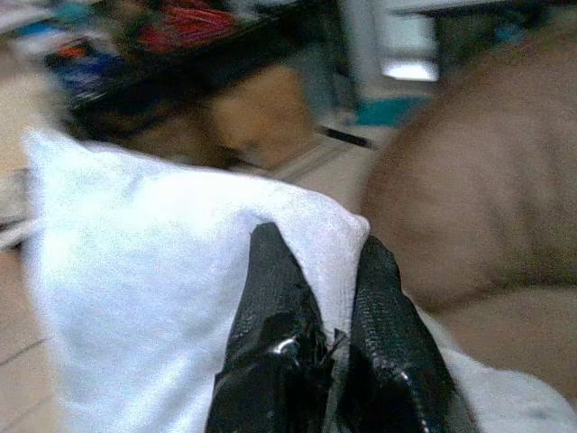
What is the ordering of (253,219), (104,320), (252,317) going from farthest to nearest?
1. (104,320)
2. (253,219)
3. (252,317)

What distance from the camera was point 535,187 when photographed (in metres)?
0.51

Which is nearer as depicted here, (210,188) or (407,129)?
(210,188)

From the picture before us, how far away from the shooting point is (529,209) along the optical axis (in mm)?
518

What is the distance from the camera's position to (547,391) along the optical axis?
9.1cm

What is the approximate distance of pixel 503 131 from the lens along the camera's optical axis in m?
0.50

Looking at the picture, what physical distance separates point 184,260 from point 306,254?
0.05 metres

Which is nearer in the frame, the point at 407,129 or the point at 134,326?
the point at 134,326

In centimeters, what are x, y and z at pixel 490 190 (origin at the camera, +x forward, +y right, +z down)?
(51.5, 28.1, -3.4)

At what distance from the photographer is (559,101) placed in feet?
1.58

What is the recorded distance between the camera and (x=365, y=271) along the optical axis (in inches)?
2.67

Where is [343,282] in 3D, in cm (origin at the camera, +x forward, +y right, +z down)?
(6.5, 0.9, 1.2)

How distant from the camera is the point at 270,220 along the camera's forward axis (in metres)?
0.08

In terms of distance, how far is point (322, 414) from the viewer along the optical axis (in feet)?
0.20

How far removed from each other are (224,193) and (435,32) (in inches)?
36.29

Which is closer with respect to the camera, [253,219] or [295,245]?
[295,245]

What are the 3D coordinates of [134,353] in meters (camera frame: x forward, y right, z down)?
(0.111, -0.048, 0.042)

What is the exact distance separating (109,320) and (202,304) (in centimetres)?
3.4

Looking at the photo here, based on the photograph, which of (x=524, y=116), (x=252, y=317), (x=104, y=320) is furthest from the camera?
(x=524, y=116)

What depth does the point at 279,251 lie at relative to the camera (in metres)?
0.07

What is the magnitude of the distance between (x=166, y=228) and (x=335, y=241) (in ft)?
0.19

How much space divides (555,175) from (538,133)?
6.2 centimetres
